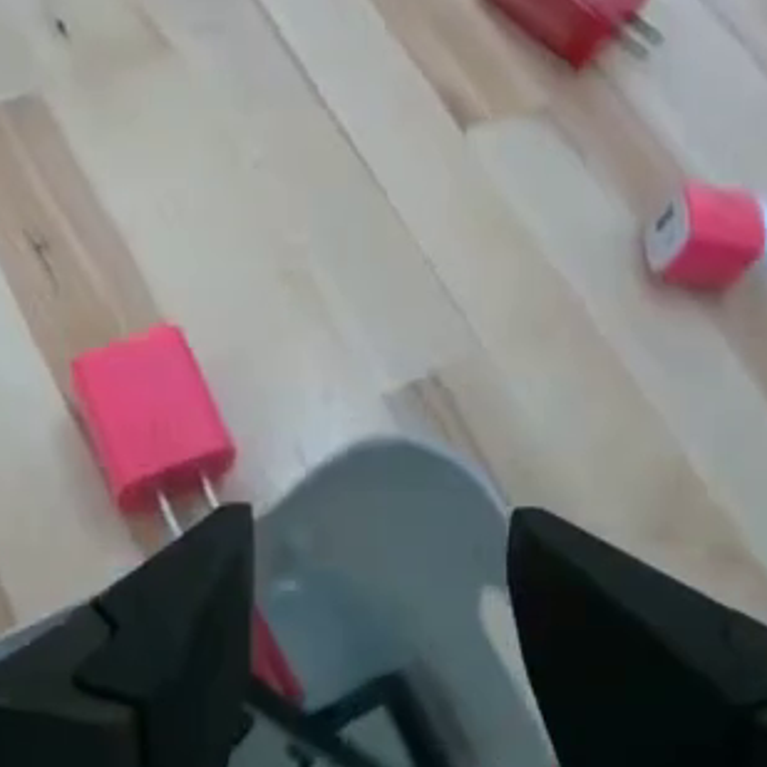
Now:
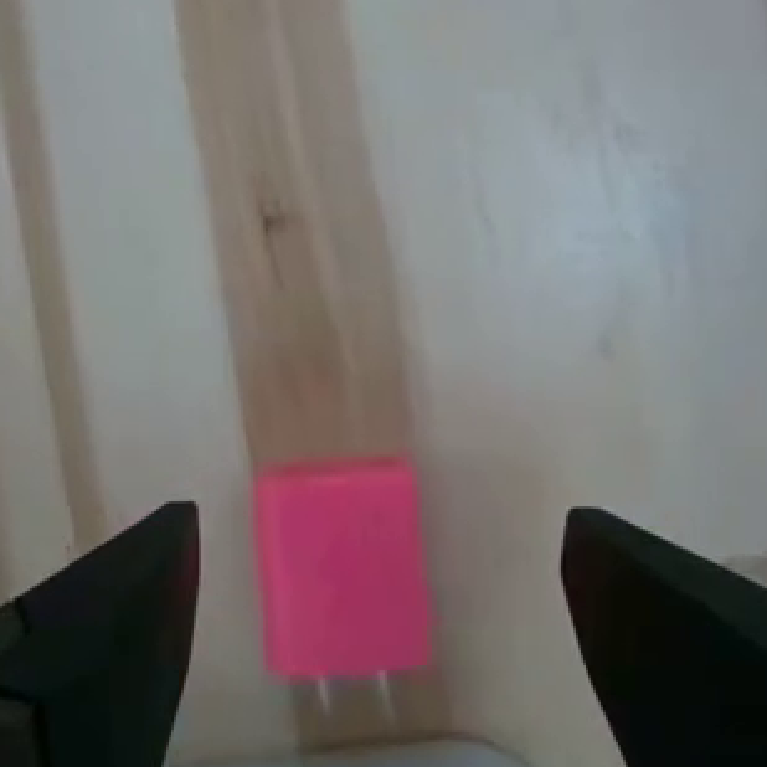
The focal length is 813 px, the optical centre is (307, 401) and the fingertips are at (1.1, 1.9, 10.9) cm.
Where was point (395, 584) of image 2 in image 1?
[192, 399]
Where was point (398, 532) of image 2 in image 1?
[185, 371]
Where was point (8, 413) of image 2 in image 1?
out of view
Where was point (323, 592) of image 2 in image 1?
[143, 415]
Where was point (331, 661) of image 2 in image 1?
[161, 461]
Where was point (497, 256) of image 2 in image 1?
[202, 241]
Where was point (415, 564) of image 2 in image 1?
[202, 385]
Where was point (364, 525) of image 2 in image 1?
[159, 366]
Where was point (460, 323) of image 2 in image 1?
[190, 283]
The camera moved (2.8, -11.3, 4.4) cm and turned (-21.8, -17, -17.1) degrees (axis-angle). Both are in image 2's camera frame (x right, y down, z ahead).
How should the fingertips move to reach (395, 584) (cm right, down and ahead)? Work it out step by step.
Same point in image 1: (192, 399)
Lens distortion: small
With the camera's turn undone = (192, 399) rotated by (21.8, 17, 17.1) degrees = (491, 76)
Shift in y = 76 - 584 = -508 px
Pixels from centre = 76 - 401 = -325 px
Depth = (focal length * move down - pixels from centre * move ahead) / shift = (813 * (-11.3) - (-325) * 4.4) / (-508) = (-9186.9 - (-1430)) / (-508) = -7756.9 / (-508) = 15.3 cm
Right of the camera = (x - centre x) * depth / focal length = (395 - 307) * 15.3 / 813 = 1.7 cm
Down from the camera = (y - centre y) * depth / focal length = (584 - 401) * 15.3 / 813 = 3.4 cm
Offset = (right, down, depth) - fingertips = (1.7, 3.4, 15.3) - (1.1, 1.9, 10.9) = (0.6, 1.5, 4.4) cm
Between the fingers? no
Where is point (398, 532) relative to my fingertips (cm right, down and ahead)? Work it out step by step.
Same point in image 1: (185, 371)
Lens distortion: small
With the camera's turn undone = (185, 371) rotated by (21.8, 17, 17.1) degrees = (493, 41)
Shift in y = 41 - 532 = -491 px
Pixels from centre = 41 - 401 = -360 px
Depth = (focal length * move down - pixels from centre * move ahead) / shift = (813 * (-11.3) - (-360) * 4.4) / (-491) = (-9186.9 - (-1584)) / (-491) = -7602.9 / (-491) = 15.5 cm
Right of the camera = (x - centre x) * depth / focal length = (398 - 307) * 15.5 / 813 = 1.7 cm
Down from the camera = (y - centre y) * depth / focal length = (532 - 401) * 15.5 / 813 = 2.5 cm
Offset = (right, down, depth) - fingertips = (1.7, 2.5, 15.5) - (1.1, 1.9, 10.9) = (0.6, 0.6, 4.6) cm
Between the fingers? no
